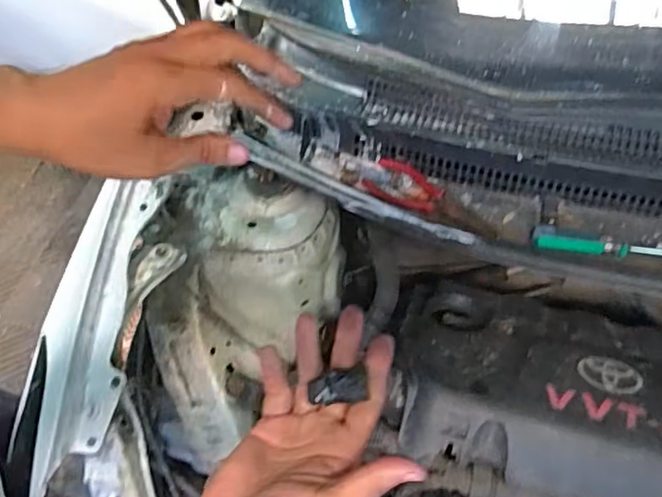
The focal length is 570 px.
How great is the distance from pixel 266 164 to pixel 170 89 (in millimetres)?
263

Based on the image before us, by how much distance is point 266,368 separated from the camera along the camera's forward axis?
0.399m

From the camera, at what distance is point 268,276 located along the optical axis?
71.4 cm

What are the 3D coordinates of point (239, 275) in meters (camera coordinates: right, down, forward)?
(-0.113, 0.035, 0.715)

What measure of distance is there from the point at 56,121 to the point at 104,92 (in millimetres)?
35

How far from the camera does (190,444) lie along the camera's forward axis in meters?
0.730

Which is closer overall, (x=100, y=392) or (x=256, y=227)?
(x=100, y=392)

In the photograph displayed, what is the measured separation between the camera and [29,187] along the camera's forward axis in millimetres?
1986

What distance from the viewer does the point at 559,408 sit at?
0.562 metres

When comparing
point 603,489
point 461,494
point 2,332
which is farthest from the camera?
point 2,332

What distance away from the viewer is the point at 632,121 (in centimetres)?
58.5

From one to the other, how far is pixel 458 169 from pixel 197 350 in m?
0.387

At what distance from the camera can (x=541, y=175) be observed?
57.7 cm

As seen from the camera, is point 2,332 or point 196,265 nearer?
point 196,265

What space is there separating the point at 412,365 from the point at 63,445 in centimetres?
36.4

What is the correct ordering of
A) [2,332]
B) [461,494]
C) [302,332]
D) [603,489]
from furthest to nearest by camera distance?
[2,332] > [461,494] > [603,489] > [302,332]

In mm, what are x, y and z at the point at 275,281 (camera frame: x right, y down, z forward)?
(-69, 42, 719)

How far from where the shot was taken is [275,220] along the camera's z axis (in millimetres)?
701

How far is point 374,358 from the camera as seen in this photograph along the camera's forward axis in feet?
1.301

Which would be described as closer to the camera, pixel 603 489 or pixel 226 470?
pixel 226 470

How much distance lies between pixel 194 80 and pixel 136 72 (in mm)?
36

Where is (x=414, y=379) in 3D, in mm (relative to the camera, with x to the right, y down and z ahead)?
(91, 142, 607)

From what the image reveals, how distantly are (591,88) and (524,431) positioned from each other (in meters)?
0.370
